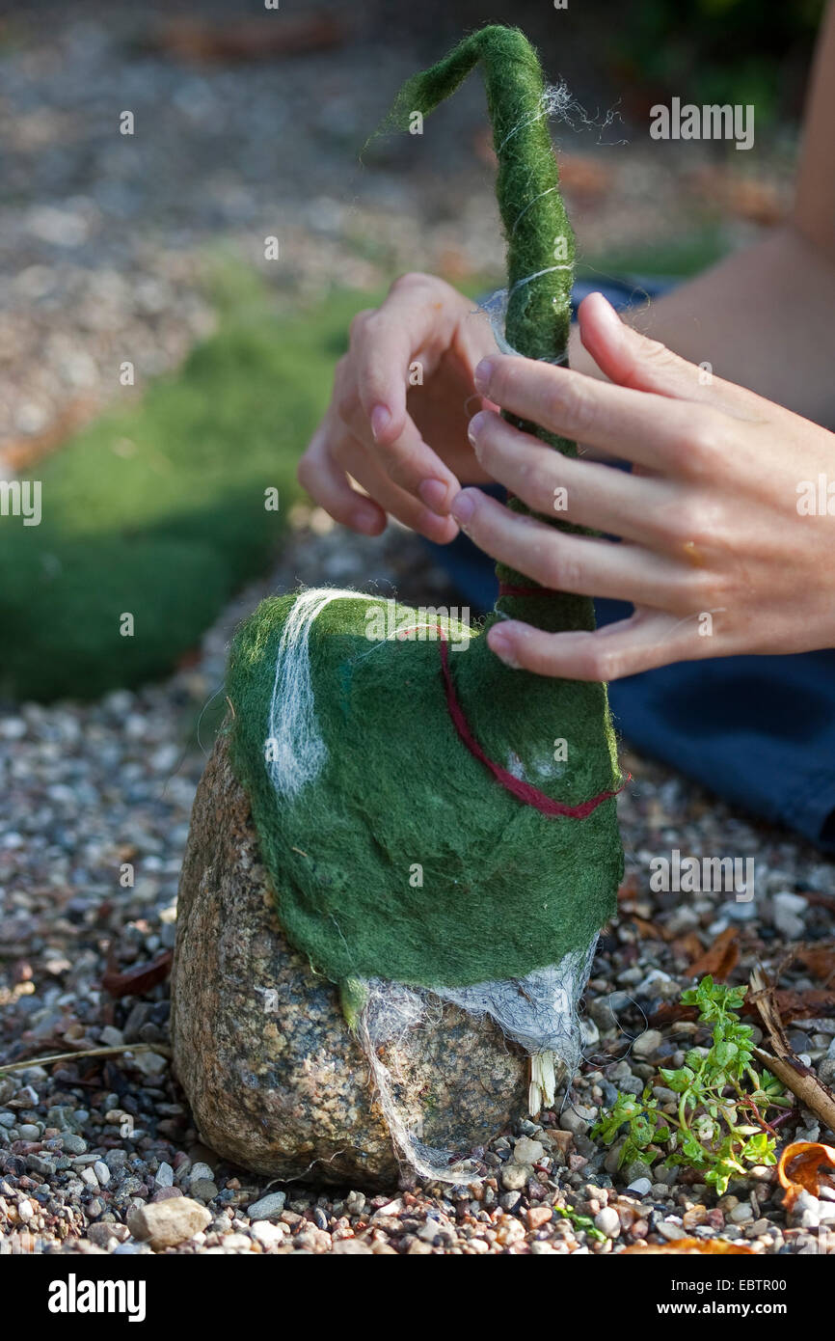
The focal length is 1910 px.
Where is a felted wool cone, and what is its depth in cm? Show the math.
Position in the image: (444, 734)
Endpoints: (412, 1161), (492, 26)
Apparent size = √((492 − 412)² + (1161 − 26)²) = 1138 px
Physical size ≈ 39.0 cm
Depth = focal length × physical size ÷ apparent size = 1910 × 39.0 ÷ 1138 = 65.5 cm
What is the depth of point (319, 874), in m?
0.65
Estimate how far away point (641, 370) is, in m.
0.61
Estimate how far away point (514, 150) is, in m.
0.63
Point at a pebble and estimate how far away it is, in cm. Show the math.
Position in the image: (168, 1221)
Endpoints: (127, 1227), (210, 1216)
Apparent size = √((210 − 127)² + (1227 − 1216)²) = 84 px
Physical size ≈ 2.8 cm
Depth = focal length × physical size ÷ apparent size = 1910 × 2.8 ÷ 84 = 63.7 cm
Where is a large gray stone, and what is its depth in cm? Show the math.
Position in the image: (301, 1032)
Endpoints: (179, 888), (457, 1149)
Apparent size = √((457 − 179)² + (1149 − 888)²) = 381 px
Physical size ≈ 13.3 cm
Depth = focal length × physical size ÷ apparent size = 1910 × 13.3 ÷ 381 = 66.7 cm
